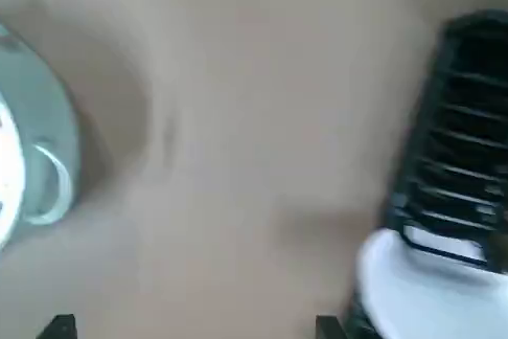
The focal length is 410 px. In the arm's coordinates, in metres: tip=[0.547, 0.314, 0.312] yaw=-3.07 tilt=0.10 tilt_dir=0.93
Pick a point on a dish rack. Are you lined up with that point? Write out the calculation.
Dish rack: at (478, 126)
Where the gripper would land: (232, 172)
Offset right in the picture ≈ 0.247 m
Offset up in the picture ≈ 0.056 m
Picture right, in the arm's axes = (cos(yaw), sin(yaw)) = (cos(-3.07), sin(-3.07)) = (-0.997, -0.072)
Picture up, in the arm's axes = (-sin(yaw), cos(yaw)) = (0.072, -0.997)
Move = offset right × picture right + offset up × picture up = 0.247 × (-0.997, -0.072) + 0.056 × (0.072, -0.997) = (-0.242, -0.074) m
Goal = tip + move = (0.547, 0.314) + (-0.242, -0.074) = (0.305, 0.240) m
Length of the move = √((-0.242)² + (-0.074)²) = 0.253 m
Lined up (within 0.02 m)? 0.253 ≥ 0.02, so no
